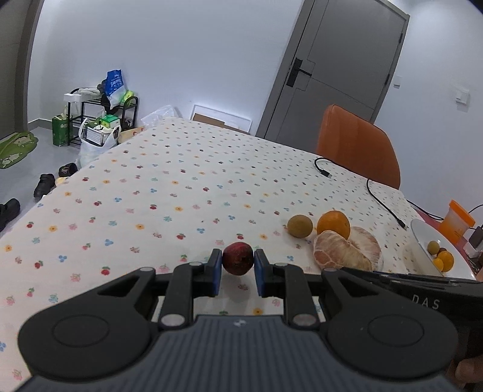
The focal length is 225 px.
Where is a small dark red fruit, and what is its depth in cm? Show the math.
Position in the image: (238, 259)
Opposite edges: (238, 242), (238, 276)
Apparent size = 276 - 242 = 34 px
True size: about 2.3 cm
Depth = focal length * true size / apparent size = 225 * 2.3 / 34 = 15.2 cm
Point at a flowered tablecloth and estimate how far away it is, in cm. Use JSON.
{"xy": [169, 193], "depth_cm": 23.6}
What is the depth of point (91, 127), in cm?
128.9
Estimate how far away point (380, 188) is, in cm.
52.3
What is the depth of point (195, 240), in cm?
19.2
